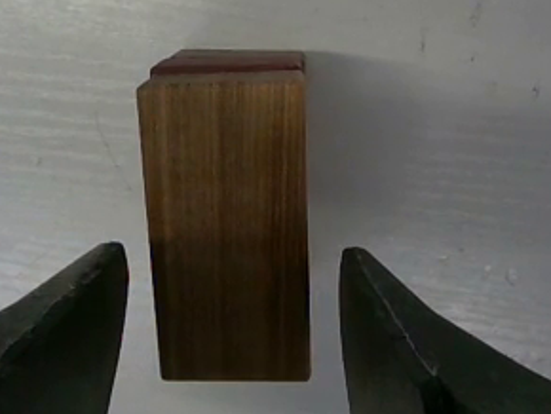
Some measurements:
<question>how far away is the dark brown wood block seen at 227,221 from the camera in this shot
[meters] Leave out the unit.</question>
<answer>0.139</answer>
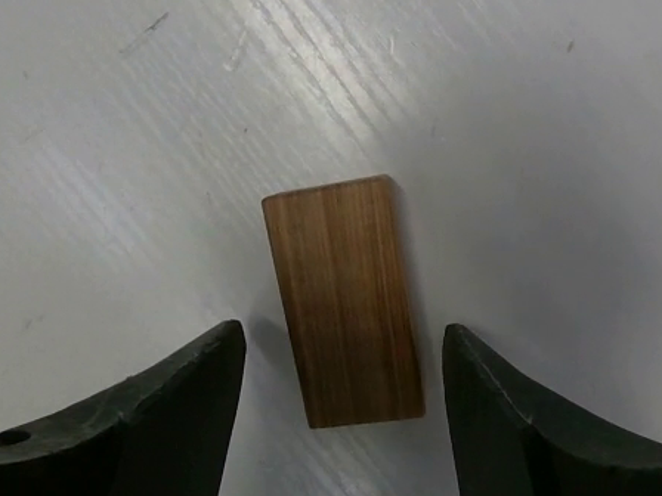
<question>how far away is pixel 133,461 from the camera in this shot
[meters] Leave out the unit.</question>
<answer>0.082</answer>
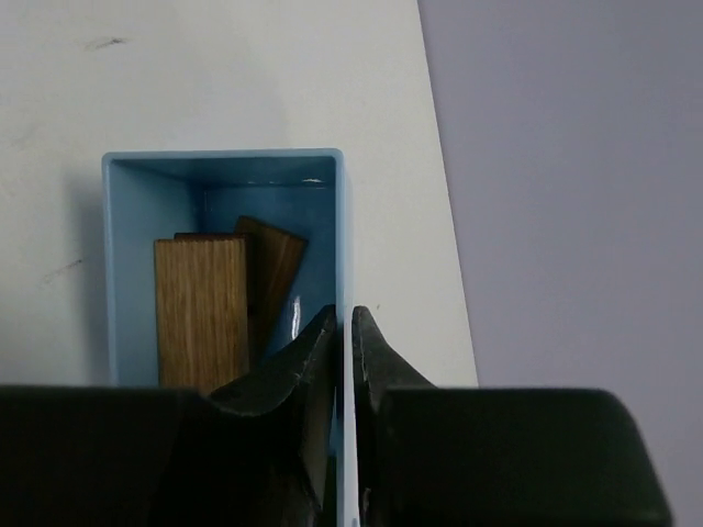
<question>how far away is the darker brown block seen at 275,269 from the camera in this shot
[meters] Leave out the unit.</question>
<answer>0.165</answer>
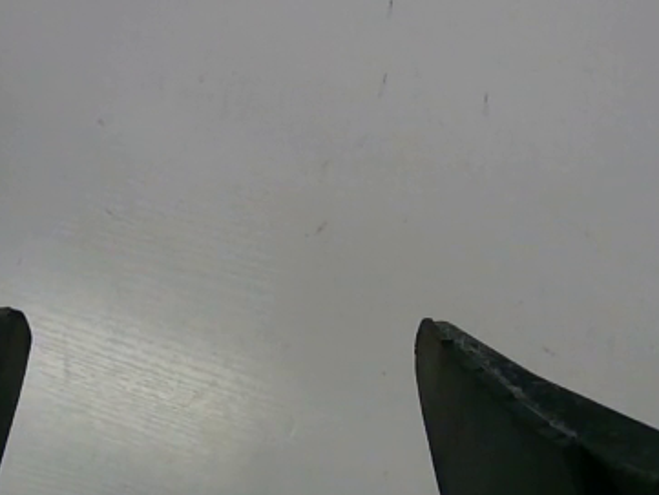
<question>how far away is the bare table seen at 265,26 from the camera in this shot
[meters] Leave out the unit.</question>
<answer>0.436</answer>
